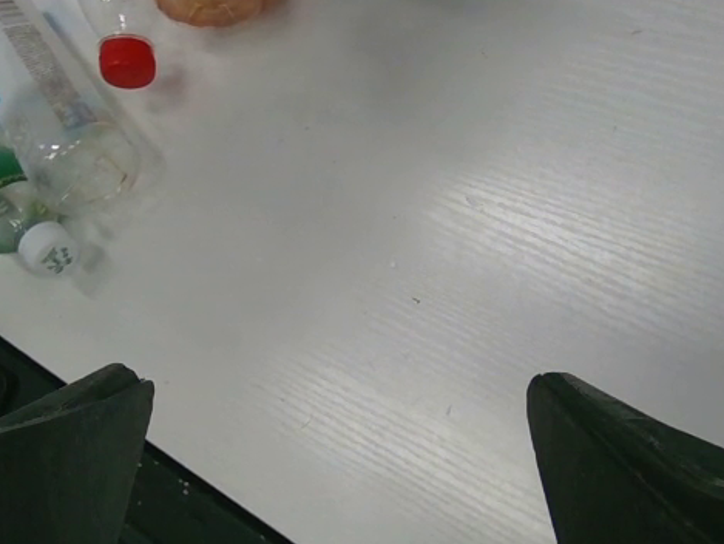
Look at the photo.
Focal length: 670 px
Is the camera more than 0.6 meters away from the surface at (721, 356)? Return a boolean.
false

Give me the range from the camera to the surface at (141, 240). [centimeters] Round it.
42 centimeters, roughly.

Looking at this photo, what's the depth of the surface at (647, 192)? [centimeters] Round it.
The camera is 31 centimeters from the surface at (647, 192).

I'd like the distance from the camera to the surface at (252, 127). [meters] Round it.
0.40 meters or so.

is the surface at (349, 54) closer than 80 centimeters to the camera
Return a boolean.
true

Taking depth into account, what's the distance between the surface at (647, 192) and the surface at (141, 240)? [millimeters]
It comes to 291 millimeters.

